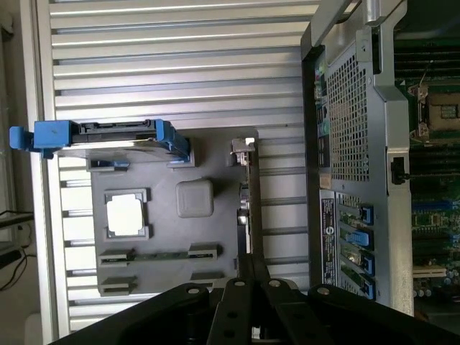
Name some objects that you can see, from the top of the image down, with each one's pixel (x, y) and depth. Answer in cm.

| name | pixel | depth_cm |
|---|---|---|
| green motherboard | [427, 73] | 34.8 |
| gray plastic tray | [212, 148] | 36.5 |
| gray square plastic block | [195, 198] | 22.4 |

